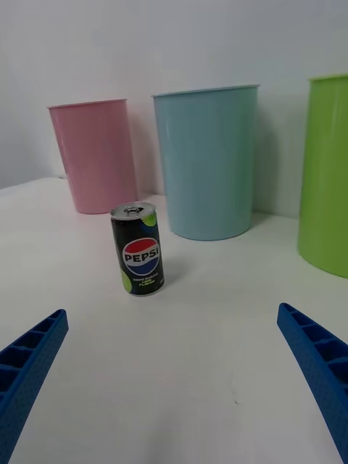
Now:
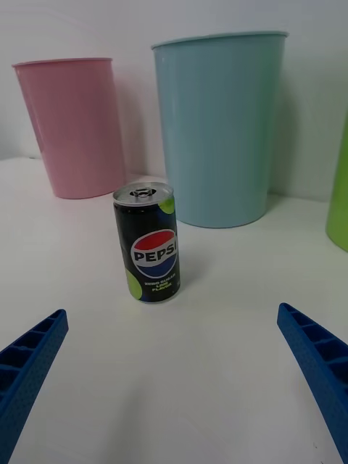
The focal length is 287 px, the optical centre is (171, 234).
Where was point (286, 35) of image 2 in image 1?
[257, 87]
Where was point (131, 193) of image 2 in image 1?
[124, 210]
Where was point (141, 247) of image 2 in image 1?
[129, 250]
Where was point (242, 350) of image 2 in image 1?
[200, 330]
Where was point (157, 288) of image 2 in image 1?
[143, 283]
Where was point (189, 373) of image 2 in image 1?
[157, 343]
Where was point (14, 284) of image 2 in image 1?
[38, 279]
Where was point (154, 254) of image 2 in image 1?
[139, 256]
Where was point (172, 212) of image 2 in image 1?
[154, 225]
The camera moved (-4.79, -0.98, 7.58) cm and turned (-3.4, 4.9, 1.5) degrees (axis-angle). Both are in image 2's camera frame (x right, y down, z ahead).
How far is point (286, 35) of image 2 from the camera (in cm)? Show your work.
In image 1: (257, 87)
Lens distortion: too large to triangulate
Depth ~ 31.0 cm
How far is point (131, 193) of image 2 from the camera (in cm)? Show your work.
In image 1: (124, 210)
Lens distortion: small
Without the rotation = (124, 210) rotated by (3.4, -4.9, -1.5) degrees = (97, 194)
Disparity in x = 97 - 131 = -34 px
Pixels from centre = 97 - 171 = -74 px
Depth = (focal length * move right - pixels from centre * move ahead) / disparity = (287 * (-4.79) - (-74) * 7.58) / (-34) = (-1374.73 - (-560.92)) / (-34) = -813.81 / (-34) = 23.9 cm
